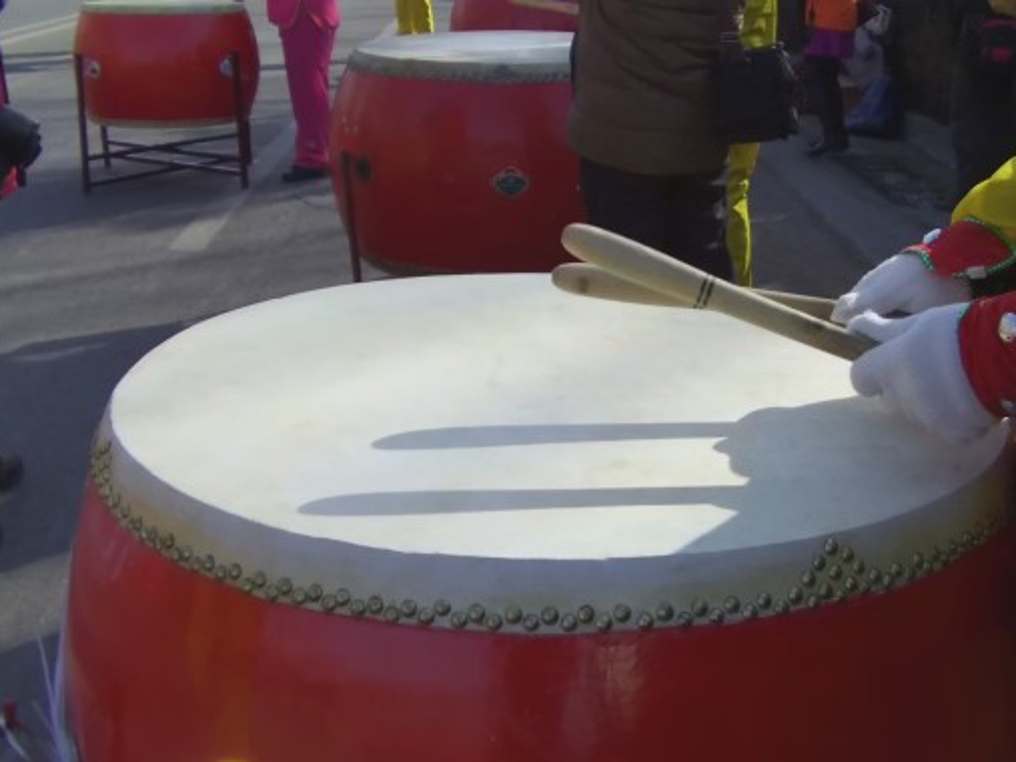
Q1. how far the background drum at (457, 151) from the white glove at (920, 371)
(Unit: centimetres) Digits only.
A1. 232.0

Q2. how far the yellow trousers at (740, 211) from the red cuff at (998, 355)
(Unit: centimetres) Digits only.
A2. 217.2

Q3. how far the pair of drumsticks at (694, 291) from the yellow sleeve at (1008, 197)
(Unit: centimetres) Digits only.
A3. 35.4

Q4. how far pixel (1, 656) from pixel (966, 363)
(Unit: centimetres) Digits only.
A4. 199.3

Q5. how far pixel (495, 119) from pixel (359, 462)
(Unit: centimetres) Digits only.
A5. 218.2

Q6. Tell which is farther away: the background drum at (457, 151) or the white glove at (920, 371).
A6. background drum

